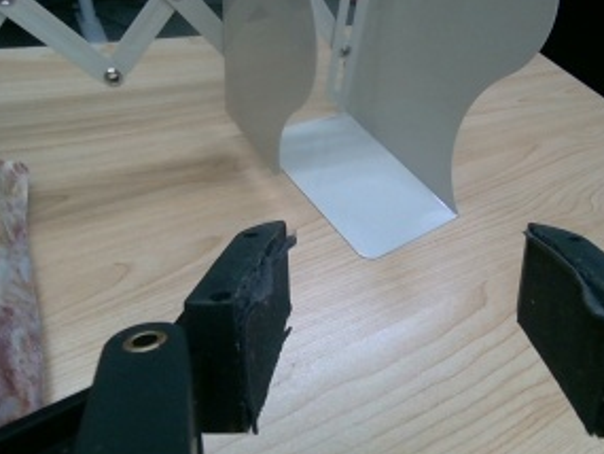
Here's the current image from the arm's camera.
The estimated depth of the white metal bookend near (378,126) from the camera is 35.2cm.
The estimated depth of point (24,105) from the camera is 33.6cm.
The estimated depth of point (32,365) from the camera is 20.7cm.
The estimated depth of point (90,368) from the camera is 21.8cm.
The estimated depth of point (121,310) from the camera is 23.9cm.
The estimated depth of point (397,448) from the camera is 20.4cm.
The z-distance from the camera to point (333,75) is 35.1cm.
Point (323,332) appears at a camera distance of 24.2cm.
